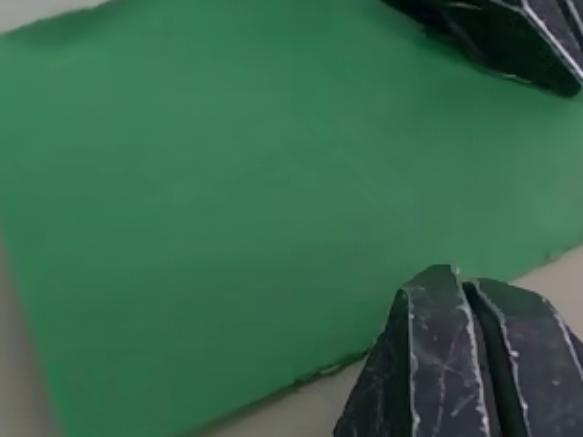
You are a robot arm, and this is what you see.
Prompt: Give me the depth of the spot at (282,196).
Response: about 11.6 cm

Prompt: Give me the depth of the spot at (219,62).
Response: about 13.4 cm

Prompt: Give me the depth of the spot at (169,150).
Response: about 12.3 cm

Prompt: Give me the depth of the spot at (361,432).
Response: about 6.6 cm

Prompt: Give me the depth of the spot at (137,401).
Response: about 10.0 cm

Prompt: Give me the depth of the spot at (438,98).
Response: about 12.4 cm

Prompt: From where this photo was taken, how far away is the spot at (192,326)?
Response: about 10.4 cm

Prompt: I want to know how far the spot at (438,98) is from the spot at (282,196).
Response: about 3.2 cm

